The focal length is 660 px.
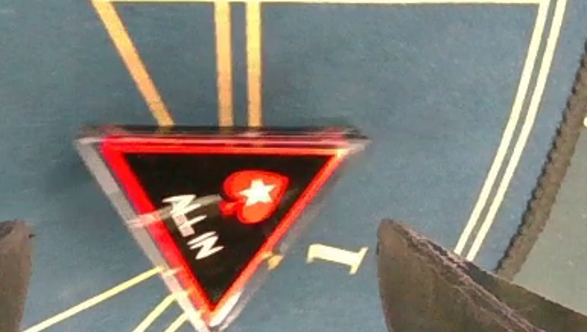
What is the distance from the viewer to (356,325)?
7.94 inches

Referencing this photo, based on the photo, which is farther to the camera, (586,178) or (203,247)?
(586,178)

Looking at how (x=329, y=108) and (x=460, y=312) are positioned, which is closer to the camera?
(x=460, y=312)

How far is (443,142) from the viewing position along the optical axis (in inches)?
7.21

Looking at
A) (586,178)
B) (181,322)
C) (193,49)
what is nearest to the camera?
(193,49)

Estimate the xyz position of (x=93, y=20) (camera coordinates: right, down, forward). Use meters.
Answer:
(-0.045, -0.033, 0.145)

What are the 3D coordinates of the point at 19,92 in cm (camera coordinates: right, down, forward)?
(-6.4, -1.7, 14.6)

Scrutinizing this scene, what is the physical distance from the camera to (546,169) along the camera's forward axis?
19.6 centimetres

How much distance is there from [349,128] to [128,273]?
0.070 m

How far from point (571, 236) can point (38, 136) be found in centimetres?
16.0

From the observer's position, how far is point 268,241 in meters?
0.174

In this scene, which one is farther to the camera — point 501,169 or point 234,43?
point 501,169

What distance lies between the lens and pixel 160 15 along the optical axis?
0.149 m

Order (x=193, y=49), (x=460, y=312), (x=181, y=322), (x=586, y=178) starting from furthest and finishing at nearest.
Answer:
(x=586, y=178) > (x=181, y=322) > (x=193, y=49) > (x=460, y=312)

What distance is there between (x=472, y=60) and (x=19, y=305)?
125 mm

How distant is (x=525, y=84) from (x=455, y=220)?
42 mm

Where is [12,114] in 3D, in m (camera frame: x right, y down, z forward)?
(-0.066, -0.012, 0.148)

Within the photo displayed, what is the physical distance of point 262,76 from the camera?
0.162 metres

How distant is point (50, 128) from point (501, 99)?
0.382ft

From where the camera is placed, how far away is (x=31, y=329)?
0.173 m

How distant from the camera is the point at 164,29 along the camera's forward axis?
0.150 m

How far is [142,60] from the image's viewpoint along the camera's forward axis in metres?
0.152

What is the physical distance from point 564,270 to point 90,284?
146mm
